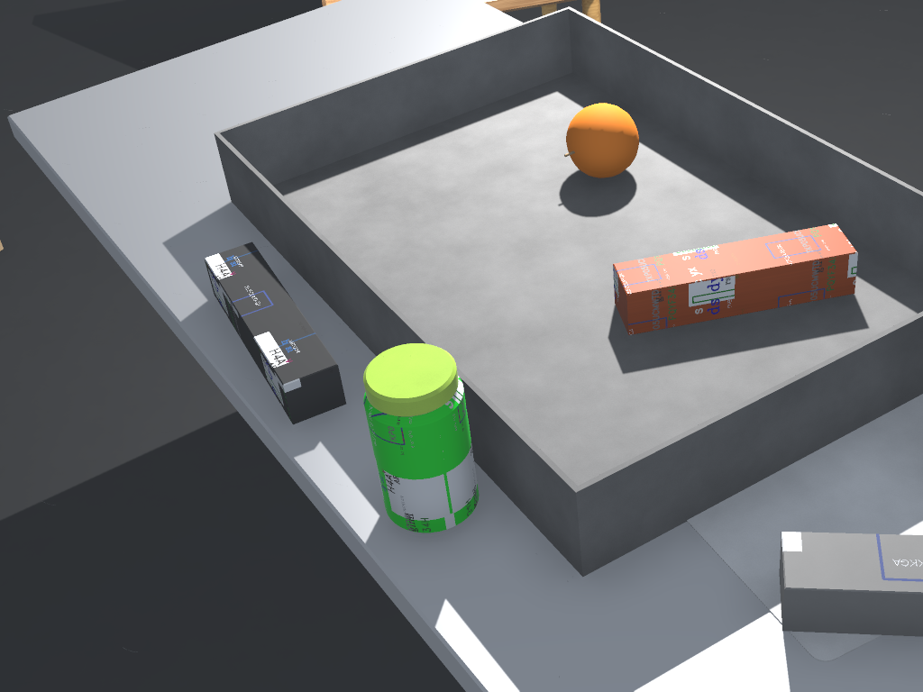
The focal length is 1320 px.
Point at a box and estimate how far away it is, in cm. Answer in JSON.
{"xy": [276, 333], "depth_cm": 102.5}
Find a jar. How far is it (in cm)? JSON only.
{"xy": [421, 437], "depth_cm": 83.1}
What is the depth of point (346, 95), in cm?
127.9
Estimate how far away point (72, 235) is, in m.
2.482
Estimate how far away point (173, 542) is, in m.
1.796
